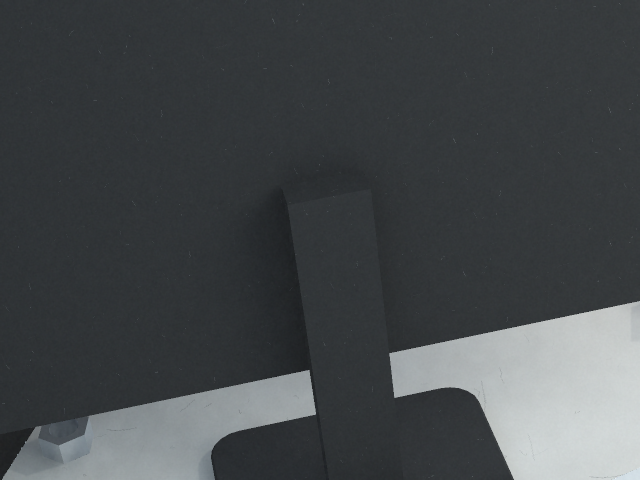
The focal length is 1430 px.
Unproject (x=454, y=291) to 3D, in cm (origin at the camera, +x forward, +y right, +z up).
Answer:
(101.0, 9.5, -3.6)

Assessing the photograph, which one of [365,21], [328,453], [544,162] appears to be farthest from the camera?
[328,453]

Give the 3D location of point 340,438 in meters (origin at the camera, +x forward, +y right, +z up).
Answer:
(1.027, 0.015, -0.143)

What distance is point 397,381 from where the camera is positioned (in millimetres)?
1197

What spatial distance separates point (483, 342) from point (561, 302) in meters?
0.203

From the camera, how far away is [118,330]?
97.5cm

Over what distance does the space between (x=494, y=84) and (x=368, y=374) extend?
223mm

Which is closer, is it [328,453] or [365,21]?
[365,21]

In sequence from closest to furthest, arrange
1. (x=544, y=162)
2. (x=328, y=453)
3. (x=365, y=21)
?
(x=365, y=21)
(x=544, y=162)
(x=328, y=453)

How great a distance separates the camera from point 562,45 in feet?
3.026

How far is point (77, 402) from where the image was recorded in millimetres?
1000

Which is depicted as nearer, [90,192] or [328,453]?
[90,192]

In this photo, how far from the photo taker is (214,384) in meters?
1.014

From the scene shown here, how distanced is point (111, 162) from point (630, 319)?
20.81 inches

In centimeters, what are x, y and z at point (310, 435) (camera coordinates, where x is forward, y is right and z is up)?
(113.7, -0.8, -15.6)

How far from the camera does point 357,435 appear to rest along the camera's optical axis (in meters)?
1.028

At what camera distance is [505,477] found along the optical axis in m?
1.072

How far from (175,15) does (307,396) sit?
433 millimetres

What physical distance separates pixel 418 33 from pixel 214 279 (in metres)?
0.217

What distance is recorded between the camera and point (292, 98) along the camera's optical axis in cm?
90.7

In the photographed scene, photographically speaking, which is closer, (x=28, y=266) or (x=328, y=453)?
(x=28, y=266)

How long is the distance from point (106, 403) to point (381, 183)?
25.1 cm

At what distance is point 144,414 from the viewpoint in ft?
3.936
